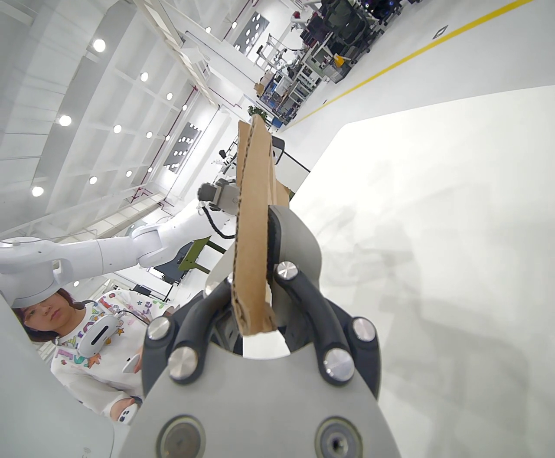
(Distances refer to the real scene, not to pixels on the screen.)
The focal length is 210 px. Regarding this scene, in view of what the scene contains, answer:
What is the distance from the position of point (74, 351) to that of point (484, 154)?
1132mm

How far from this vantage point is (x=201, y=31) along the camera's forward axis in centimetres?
371.7

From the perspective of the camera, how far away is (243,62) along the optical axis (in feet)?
12.691

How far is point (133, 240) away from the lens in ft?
1.678

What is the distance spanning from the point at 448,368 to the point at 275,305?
17.0cm

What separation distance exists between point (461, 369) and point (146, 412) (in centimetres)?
20.8

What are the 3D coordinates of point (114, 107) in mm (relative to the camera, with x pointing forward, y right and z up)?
(4141, -3443, 2297)

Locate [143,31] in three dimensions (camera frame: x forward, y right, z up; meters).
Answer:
(3.645, -2.567, 3.537)

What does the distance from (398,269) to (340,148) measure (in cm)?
40.1

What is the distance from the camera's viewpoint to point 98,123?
399.2cm

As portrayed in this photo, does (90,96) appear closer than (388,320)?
No

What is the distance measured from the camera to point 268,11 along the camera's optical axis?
398.0 centimetres

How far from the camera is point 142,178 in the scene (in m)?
5.761

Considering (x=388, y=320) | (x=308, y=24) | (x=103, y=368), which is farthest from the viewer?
(x=308, y=24)

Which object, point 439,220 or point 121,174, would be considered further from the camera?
point 121,174

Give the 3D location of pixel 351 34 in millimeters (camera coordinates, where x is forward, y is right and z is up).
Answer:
(2116, 816, 1965)

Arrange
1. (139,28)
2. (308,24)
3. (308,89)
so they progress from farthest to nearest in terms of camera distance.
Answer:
1. (139,28)
2. (308,89)
3. (308,24)

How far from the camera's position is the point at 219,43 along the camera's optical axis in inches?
149.83

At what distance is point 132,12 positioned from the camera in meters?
3.219

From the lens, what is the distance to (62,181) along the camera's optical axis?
385.8cm

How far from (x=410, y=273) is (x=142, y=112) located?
625.4 centimetres

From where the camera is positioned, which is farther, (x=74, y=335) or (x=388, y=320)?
(x=74, y=335)

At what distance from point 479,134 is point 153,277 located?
4.821 m
